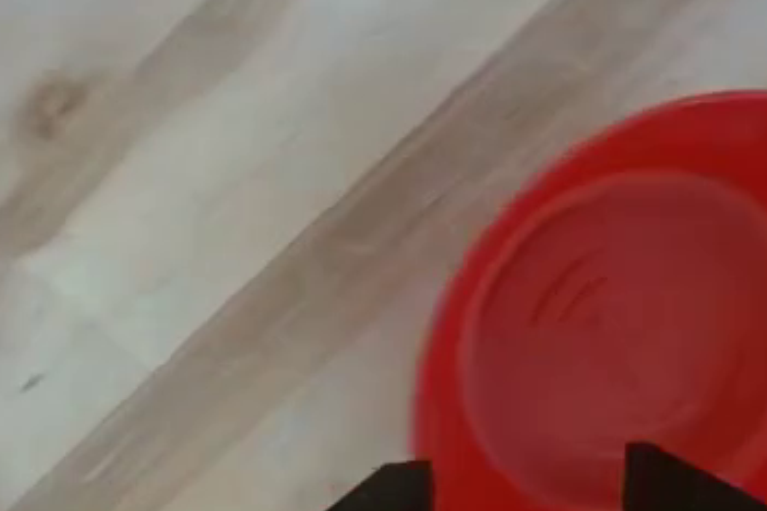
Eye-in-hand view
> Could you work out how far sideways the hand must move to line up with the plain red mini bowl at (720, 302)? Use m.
Right by 0.05 m
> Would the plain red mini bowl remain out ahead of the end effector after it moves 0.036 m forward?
Yep
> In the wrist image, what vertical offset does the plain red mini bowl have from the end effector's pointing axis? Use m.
Up by 0.01 m
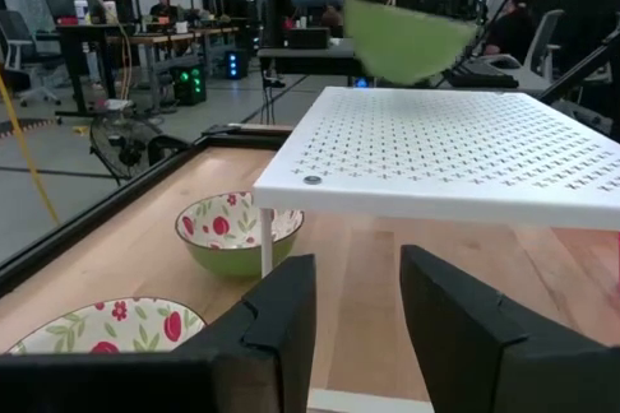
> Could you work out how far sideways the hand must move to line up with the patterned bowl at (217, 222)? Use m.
Left by 0.11 m
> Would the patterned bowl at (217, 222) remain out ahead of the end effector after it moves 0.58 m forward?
Nope
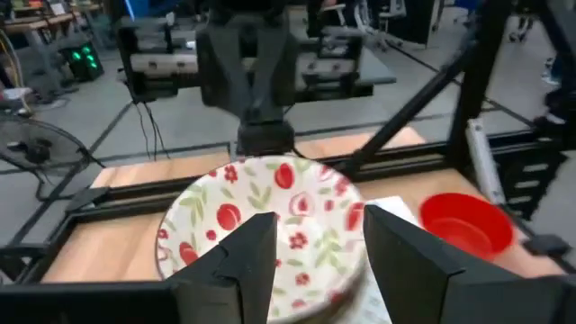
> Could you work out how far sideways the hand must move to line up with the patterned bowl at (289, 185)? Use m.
Left by 0.01 m
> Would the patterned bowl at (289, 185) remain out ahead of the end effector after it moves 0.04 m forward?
Yep
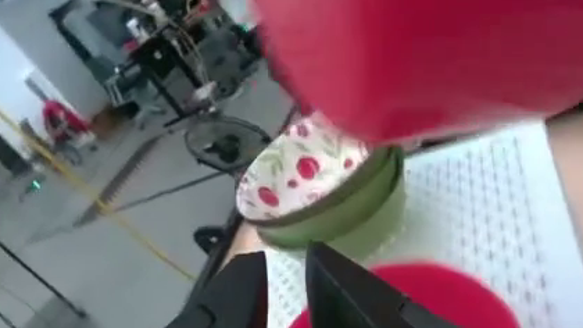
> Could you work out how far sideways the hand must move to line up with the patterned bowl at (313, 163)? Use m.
Right by 0.05 m
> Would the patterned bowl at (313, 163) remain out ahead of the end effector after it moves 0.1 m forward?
Yep
